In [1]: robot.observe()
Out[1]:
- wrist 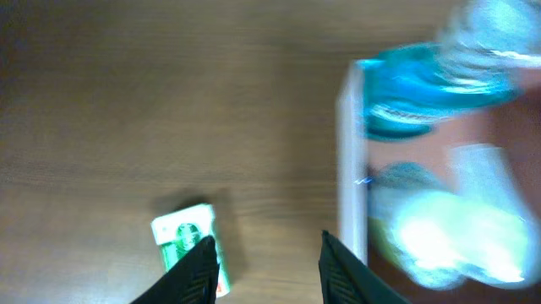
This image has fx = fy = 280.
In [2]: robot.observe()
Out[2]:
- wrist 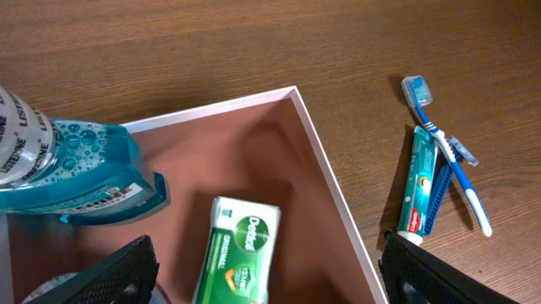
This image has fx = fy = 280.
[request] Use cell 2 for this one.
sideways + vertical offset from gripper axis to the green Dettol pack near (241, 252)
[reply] I'd say 2.3 centimetres left and 9.4 centimetres down.
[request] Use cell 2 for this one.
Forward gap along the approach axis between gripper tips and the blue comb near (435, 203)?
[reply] Around 16.0 centimetres to go.
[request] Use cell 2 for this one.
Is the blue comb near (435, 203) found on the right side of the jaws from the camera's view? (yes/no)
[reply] Yes.
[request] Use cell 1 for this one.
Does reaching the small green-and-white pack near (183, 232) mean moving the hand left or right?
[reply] That's left.
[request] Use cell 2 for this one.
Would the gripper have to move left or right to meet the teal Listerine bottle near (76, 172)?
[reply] Left for the teal Listerine bottle near (76, 172).
